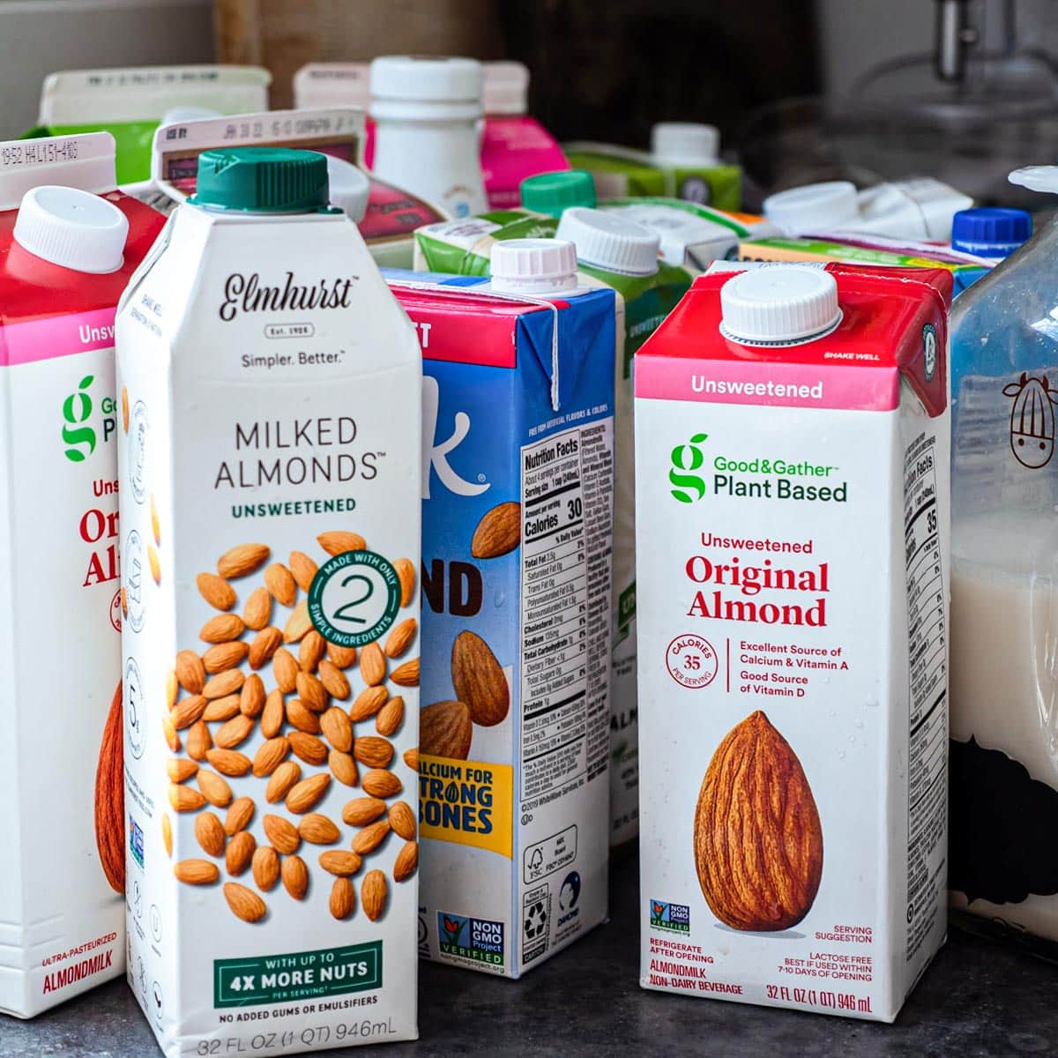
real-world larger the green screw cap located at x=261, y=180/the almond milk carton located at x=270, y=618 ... The almond milk carton
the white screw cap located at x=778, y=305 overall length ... 3.0 centimetres
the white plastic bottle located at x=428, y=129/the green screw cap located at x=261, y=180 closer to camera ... The green screw cap
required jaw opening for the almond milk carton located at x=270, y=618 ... 7.5 centimetres
